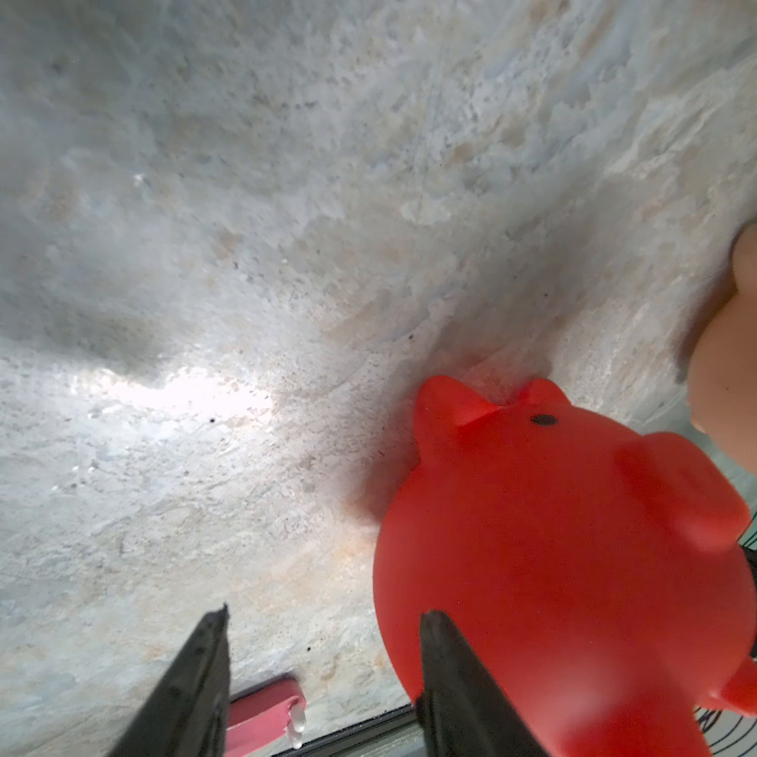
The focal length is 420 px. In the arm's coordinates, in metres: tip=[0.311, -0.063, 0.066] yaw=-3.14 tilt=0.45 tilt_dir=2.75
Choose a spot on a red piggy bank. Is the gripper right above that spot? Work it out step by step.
Red piggy bank: at (561, 527)
Where the gripper would land: (251, 451)
Error right in the image ≈ 0.067 m
Error up in the image ≈ 0.002 m
Image right, in the arm's axes = (cos(yaw), sin(yaw)) = (cos(-3.14), sin(-3.14)) = (-1.000, -0.002)
Image up, in the arm's axes = (-sin(yaw), cos(yaw)) = (0.002, -1.000)
Move = error right × image right + error up × image up = 0.067 × (-1.000, -0.002) + 0.002 × (0.002, -1.000) = (-0.067, -0.002) m
Target = tip + move = (0.311, -0.063) + (-0.067, -0.002) = (0.244, -0.065) m
Distance to move = √((-0.067)² + (-0.002)²) = 0.067 m
Lined up (within 0.02 m)? 0.067 ≥ 0.02, so no
